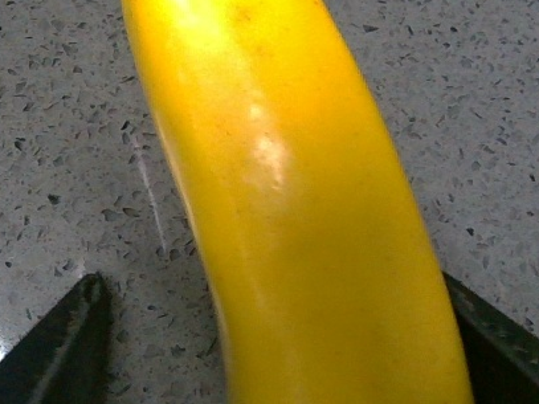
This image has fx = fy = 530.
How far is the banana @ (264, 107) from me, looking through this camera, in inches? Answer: around 3.0 inches
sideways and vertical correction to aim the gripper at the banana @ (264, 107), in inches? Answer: 0.1 inches right and 1.5 inches up
